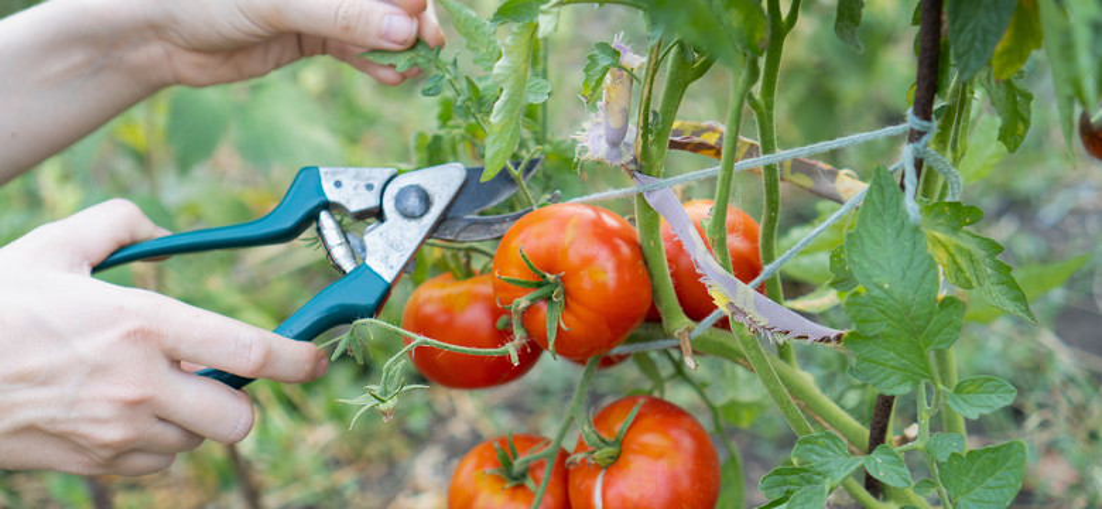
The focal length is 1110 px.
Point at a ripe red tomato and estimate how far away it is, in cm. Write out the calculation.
Pixel: (582, 273)
Opposite edges: (524, 217), (629, 334)
Size in the image = √((629 - 524)² + (334 - 217)²) = 157 px
Actual size ≈ 6.3 cm
Depth = focal length · actual size / size in the image = 1110 · 6.3 / 157 = 44.5 cm
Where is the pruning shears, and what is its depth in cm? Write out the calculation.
Pixel: (344, 249)
Opposite edges: (93, 270), (534, 168)
Size in the image = √((534 - 93)² + (270 - 168)²) = 453 px
Actual size ≈ 21.0 cm
Depth = focal length · actual size / size in the image = 1110 · 21.0 / 453 = 51.5 cm
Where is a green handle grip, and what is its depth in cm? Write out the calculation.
Pixel: (239, 235)
Opposite edges: (92, 269), (327, 198)
Size in the image = √((327 - 92)² + (269 - 198)²) = 245 px
Actual size ≈ 11.4 cm
Depth = focal length · actual size / size in the image = 1110 · 11.4 / 245 = 51.6 cm
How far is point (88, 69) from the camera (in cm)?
64.7
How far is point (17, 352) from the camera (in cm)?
47.3
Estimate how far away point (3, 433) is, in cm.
49.2
